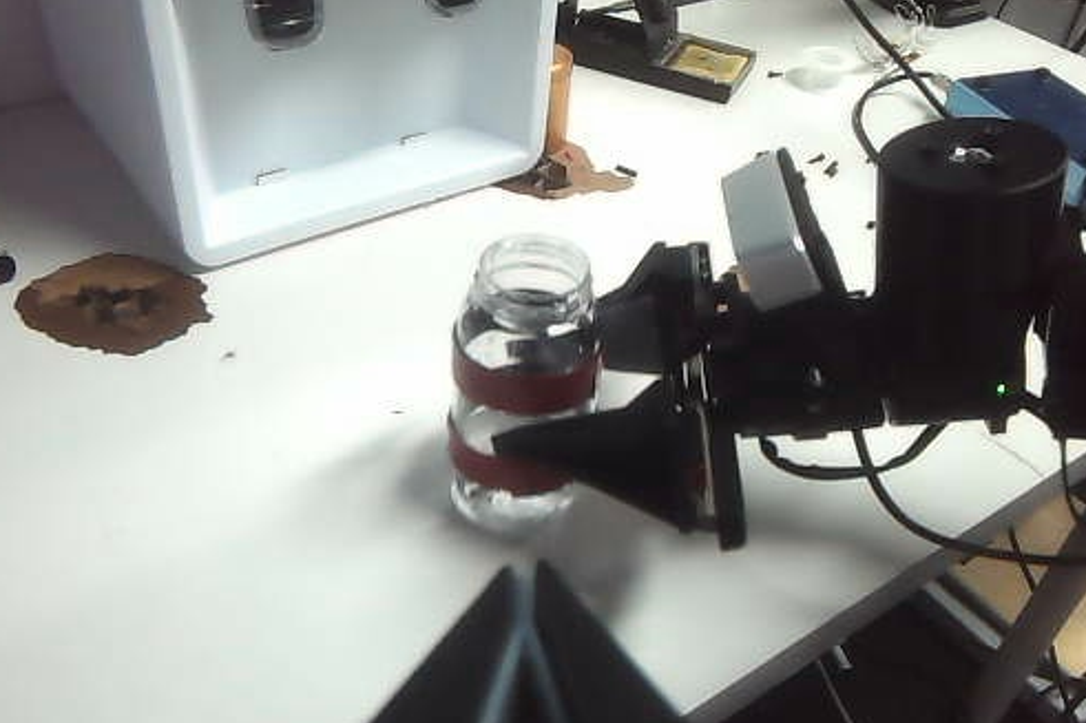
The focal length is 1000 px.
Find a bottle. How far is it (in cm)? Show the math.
Location: (525, 332)
Opposite edges: (456, 383), (595, 390)
Size in the image = √((595 − 456)² + (390 − 383)²) = 139 px
Actual size ≈ 5.7 cm
Distance from the camera = focal length × actual size / size in the image = 1000 × 5.7 / 139 = 41.0 cm
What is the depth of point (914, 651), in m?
1.216
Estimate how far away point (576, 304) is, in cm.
39.3
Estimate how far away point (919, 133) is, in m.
0.371
